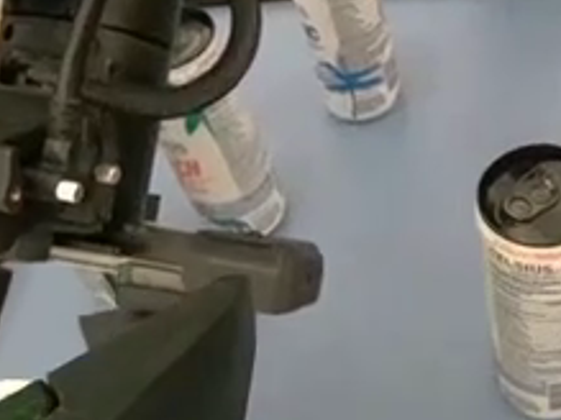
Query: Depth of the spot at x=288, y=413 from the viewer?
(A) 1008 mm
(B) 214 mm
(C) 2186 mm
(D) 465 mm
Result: (D)
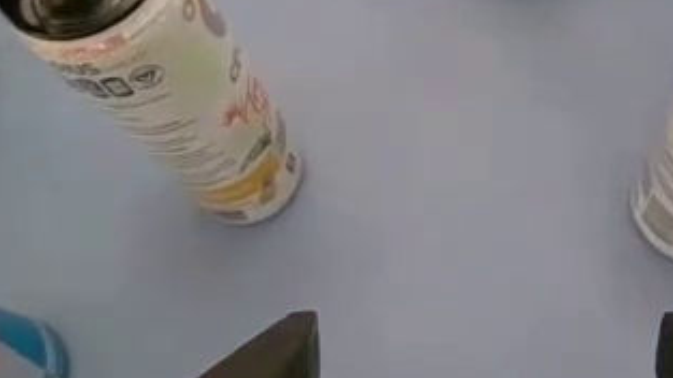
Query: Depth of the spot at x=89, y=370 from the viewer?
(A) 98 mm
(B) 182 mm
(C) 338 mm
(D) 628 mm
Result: (C)
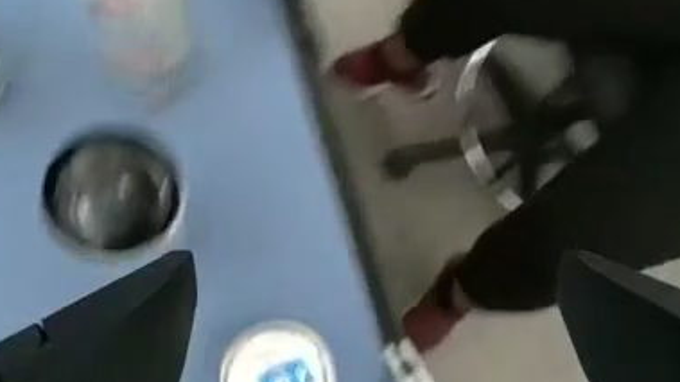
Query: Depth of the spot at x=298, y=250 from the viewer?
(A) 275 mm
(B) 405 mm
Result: (B)
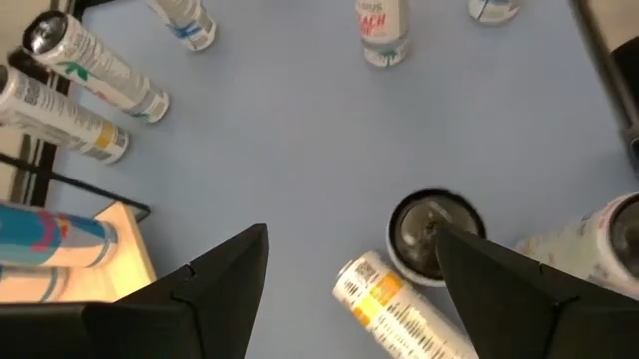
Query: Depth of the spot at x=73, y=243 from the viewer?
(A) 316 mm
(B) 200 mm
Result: (A)
